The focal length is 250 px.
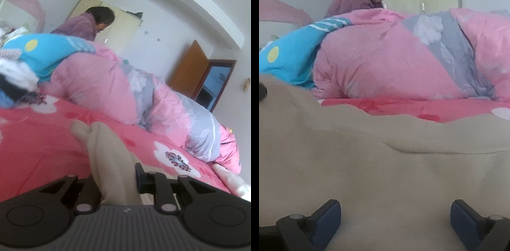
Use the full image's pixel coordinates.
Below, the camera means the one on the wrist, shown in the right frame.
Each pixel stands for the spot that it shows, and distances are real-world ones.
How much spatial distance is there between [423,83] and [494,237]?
22.39 inches

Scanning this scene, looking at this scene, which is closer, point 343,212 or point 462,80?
point 343,212

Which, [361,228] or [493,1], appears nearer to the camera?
[361,228]

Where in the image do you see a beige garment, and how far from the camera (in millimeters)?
(356, 159), 189 millimeters

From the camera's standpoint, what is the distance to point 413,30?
655 mm

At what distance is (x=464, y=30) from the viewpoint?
1.952 ft

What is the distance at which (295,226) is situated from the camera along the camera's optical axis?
84 millimetres

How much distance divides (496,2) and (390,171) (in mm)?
2681

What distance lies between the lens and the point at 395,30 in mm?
683

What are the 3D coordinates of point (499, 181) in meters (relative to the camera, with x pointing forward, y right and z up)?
(0.153, 0.077, -0.037)

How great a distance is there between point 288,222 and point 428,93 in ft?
1.862

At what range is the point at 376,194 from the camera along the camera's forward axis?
6.07 inches

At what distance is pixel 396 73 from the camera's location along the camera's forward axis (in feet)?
2.049

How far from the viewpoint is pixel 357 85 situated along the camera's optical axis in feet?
2.158

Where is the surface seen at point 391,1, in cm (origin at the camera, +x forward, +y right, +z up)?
(225.7, 5.5, 121.8)

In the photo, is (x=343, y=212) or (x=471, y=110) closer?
(x=343, y=212)

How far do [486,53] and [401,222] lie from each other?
0.548 m

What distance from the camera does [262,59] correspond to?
763mm
